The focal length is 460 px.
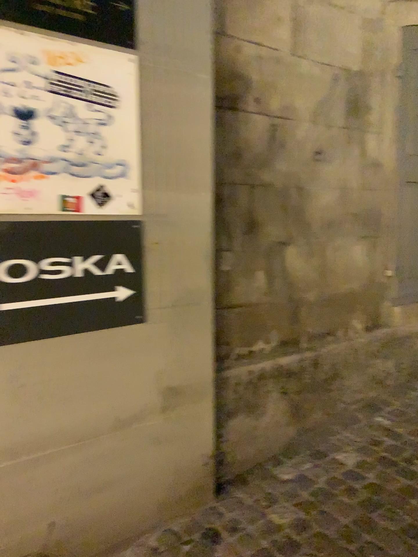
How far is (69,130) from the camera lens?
1558 millimetres

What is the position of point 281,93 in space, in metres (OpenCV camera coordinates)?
(0.35, -0.87, 2.25)

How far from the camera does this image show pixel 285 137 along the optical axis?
2295 millimetres

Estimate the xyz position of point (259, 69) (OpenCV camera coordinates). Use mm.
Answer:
(238, -947, 2152)

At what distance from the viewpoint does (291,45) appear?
7.38 ft

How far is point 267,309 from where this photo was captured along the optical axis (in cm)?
233

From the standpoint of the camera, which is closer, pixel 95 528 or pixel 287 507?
pixel 95 528

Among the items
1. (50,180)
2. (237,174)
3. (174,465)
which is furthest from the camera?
(237,174)

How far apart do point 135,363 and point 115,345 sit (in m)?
0.12

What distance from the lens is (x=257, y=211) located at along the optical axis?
2238 mm

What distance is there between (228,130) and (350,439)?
172 centimetres

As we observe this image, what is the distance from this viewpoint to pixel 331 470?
2232 mm

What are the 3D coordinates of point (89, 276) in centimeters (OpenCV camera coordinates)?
(-43, 1, 165)

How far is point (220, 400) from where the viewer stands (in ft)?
7.21

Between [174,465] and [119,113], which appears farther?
[174,465]

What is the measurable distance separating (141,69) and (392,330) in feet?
7.30

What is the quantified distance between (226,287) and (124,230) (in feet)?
2.10

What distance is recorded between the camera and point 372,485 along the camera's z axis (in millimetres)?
2111

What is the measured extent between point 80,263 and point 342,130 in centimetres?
166

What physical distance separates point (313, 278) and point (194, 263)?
0.85 meters

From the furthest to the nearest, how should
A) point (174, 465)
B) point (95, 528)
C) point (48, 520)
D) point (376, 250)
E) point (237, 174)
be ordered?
point (376, 250)
point (237, 174)
point (174, 465)
point (95, 528)
point (48, 520)

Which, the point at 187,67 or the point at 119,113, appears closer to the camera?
the point at 119,113

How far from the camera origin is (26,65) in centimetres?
146
